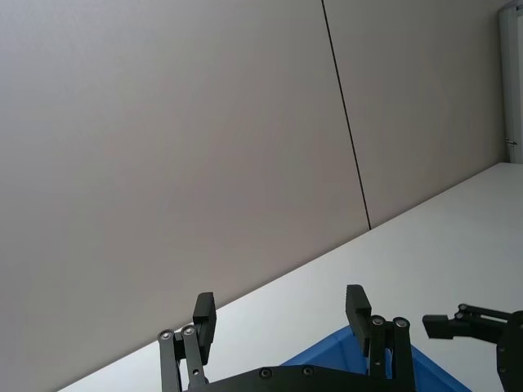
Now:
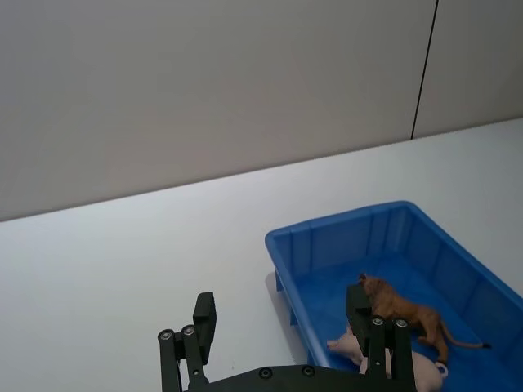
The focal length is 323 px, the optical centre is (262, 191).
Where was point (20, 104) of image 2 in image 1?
out of view
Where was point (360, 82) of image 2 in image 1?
[304, 196]
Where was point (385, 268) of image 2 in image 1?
out of view
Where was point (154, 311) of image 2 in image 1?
out of view
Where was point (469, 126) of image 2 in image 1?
[419, 203]
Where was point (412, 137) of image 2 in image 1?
[370, 227]
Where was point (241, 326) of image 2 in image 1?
out of view
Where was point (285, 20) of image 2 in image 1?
[218, 166]
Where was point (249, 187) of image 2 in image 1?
[223, 328]
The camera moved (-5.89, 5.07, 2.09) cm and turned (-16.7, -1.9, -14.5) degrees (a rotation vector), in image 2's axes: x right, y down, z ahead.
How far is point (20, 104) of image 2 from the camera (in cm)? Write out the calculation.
In image 1: out of view, so can't triangulate
Depth by eye ≈ 44.0 cm
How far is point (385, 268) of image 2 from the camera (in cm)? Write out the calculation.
In image 1: out of view, so can't triangulate
Depth by eye ≈ 37.7 cm
